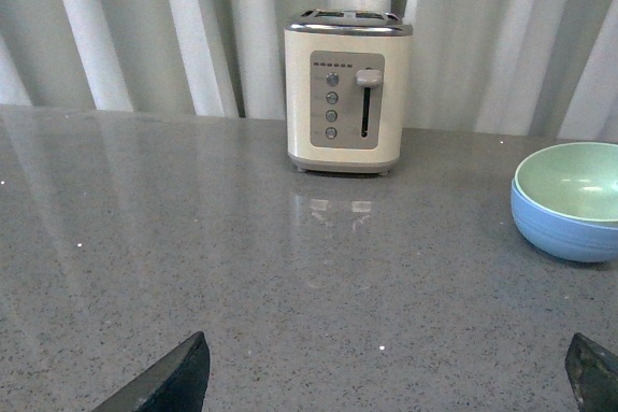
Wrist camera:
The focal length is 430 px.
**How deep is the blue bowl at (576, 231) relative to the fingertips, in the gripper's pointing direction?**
25.5 centimetres

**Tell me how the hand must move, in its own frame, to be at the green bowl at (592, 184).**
25.8 centimetres right, 9.0 centimetres down, 35.5 centimetres forward

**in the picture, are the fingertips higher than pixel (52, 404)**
yes

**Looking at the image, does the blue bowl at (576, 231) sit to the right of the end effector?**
yes

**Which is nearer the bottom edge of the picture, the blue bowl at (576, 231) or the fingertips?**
the fingertips

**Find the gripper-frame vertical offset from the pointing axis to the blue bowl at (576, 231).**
9.6 centimetres down

